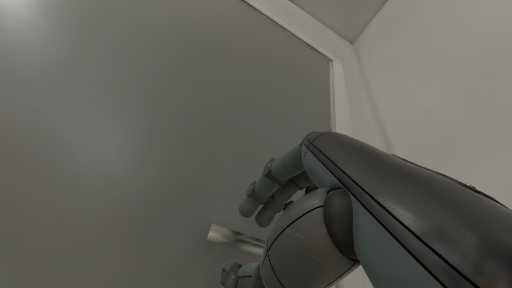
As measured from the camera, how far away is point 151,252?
0.672 feet

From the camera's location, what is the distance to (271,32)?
33.70 inches

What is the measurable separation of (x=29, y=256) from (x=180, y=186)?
5.15 inches

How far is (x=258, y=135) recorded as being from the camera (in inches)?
15.59

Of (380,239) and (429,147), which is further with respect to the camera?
(429,147)

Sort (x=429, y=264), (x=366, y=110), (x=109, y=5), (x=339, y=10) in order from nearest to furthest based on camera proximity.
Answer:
(x=429, y=264), (x=109, y=5), (x=366, y=110), (x=339, y=10)

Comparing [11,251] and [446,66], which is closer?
[11,251]

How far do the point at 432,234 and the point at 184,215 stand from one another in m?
0.232

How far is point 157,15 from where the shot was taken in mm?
508

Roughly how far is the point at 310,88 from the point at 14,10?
0.628 meters

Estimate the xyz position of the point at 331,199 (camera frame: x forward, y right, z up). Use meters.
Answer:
(0.085, 0.030, -0.022)

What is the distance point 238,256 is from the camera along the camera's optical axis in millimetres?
240

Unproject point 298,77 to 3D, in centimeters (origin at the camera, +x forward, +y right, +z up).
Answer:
(67.9, 13.3, 20.8)

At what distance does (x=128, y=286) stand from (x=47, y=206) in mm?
101

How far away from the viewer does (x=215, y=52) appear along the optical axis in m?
0.525

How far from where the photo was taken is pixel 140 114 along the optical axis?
0.990 ft

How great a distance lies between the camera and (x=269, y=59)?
66.2 centimetres

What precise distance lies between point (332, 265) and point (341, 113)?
0.589m

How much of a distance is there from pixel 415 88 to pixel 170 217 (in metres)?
0.785

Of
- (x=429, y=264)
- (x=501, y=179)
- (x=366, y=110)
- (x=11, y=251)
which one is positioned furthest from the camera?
(x=366, y=110)

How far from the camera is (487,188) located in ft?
1.201

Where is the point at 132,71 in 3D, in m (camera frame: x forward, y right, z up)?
(0.349, -0.199, 0.117)

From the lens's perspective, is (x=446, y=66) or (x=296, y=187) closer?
(x=296, y=187)
